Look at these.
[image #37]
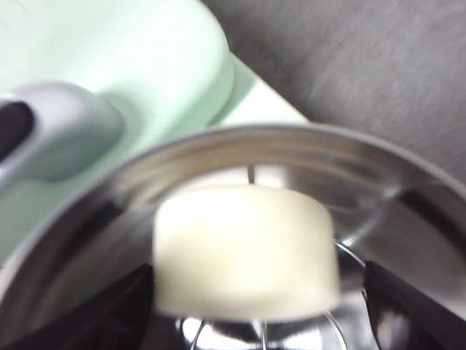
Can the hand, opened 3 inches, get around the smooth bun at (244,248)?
yes
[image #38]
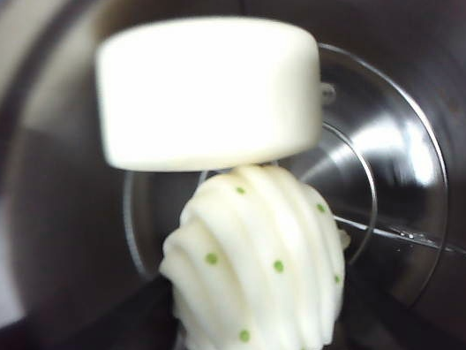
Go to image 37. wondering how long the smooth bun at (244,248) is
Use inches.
2.1 inches
